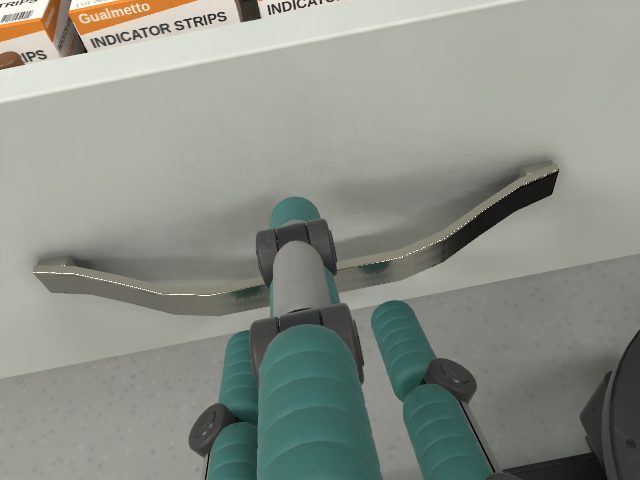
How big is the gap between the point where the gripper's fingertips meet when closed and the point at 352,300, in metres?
0.088

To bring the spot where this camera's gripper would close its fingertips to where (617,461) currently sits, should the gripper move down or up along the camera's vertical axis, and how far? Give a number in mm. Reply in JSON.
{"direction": "down", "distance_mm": 182}

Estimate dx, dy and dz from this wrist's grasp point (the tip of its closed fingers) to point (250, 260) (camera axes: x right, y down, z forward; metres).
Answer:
(-0.028, -0.017, 0.052)

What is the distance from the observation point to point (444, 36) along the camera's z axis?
0.525ft

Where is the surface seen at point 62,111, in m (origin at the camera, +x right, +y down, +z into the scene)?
(-0.076, -0.038, 0.160)

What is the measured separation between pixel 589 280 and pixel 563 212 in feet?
2.523

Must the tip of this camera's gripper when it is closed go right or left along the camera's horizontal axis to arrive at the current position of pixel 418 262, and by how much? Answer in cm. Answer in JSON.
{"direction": "right", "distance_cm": 3.6}

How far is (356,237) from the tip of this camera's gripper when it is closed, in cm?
5.9

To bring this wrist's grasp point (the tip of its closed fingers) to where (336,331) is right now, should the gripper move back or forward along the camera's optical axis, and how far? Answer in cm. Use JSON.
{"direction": "back", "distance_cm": 8.4}

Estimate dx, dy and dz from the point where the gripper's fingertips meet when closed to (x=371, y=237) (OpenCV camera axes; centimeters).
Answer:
(2.3, -2.6, 5.2)

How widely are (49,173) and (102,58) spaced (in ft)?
0.139

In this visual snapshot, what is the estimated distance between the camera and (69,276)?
0.655 feet

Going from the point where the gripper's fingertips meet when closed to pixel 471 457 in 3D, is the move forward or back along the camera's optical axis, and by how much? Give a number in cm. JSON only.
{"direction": "back", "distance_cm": 4.8}

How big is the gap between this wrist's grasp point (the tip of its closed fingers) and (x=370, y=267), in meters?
0.027

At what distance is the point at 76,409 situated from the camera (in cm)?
88.0

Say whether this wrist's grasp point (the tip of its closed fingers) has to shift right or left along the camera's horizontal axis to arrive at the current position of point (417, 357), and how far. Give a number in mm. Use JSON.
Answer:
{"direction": "right", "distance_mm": 30}

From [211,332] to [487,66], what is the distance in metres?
0.172

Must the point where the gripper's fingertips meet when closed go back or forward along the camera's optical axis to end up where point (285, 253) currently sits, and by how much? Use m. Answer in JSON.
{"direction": "back", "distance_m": 0.052}

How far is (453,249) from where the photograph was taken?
7.73 inches

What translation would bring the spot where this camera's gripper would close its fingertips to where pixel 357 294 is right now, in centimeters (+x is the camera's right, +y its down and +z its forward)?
(1.9, 0.1, 8.3)
